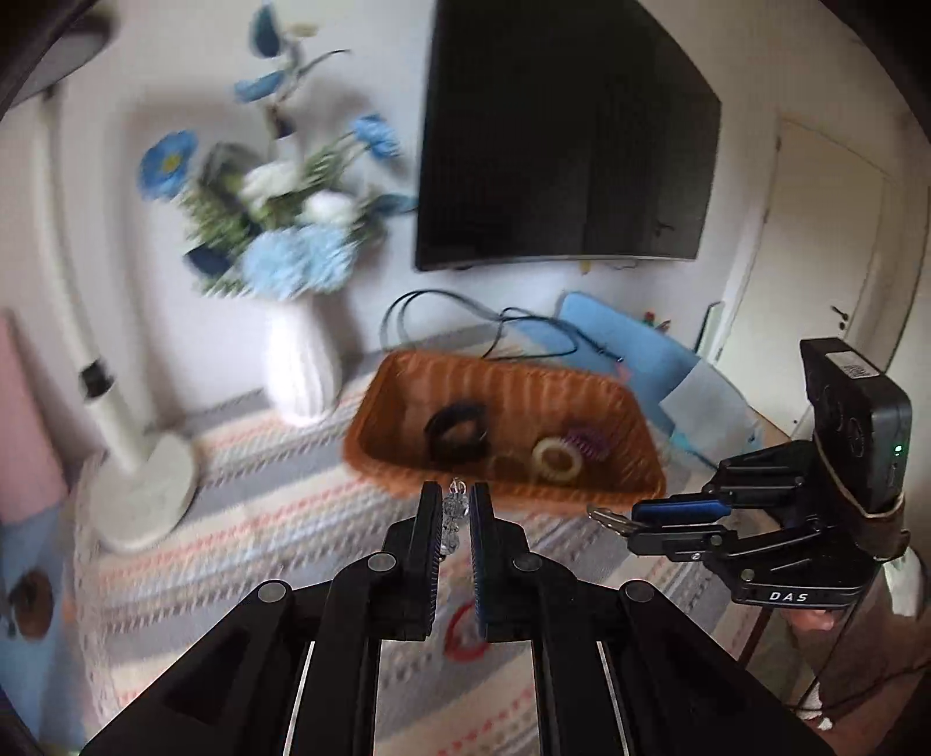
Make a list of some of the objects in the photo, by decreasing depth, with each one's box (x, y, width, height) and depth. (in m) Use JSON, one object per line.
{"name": "blue chair", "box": [517, 293, 245, 158], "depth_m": 0.538}
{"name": "brown wicker basket", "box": [344, 351, 322, 165], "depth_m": 0.424}
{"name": "purple hair tie", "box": [563, 427, 48, 35], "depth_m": 0.372}
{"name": "white vase", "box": [265, 294, 77, 133], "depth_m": 0.347}
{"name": "blue artificial flower", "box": [353, 113, 47, 47], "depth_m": 0.265}
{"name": "blue artificial flower", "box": [240, 224, 118, 76], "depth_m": 0.259}

